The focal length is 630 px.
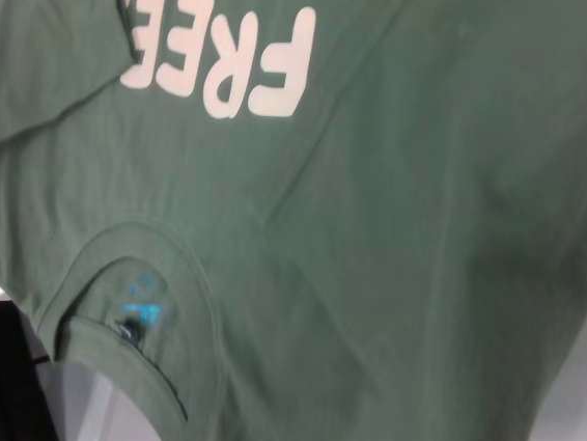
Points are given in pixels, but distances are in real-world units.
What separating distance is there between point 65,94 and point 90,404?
1.506 ft

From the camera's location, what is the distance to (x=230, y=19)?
0.32 m

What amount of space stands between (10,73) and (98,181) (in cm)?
13.3

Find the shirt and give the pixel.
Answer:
[414, 243]

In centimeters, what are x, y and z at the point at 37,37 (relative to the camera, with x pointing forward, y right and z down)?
(44.7, -18.0, -12.8)

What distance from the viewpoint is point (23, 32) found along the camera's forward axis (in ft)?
1.50

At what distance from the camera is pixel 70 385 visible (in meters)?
0.78

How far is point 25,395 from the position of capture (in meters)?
0.77

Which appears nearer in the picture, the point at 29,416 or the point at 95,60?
the point at 95,60

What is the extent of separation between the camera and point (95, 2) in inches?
15.81

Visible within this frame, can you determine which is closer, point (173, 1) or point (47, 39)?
point (173, 1)

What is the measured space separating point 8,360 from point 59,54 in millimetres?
492

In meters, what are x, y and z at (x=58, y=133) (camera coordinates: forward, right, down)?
(0.433, -0.161, -0.060)

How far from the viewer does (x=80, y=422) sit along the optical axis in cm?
76.6

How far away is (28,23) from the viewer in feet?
1.48

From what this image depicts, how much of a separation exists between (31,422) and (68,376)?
0.07 meters

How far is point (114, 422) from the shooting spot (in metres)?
0.74
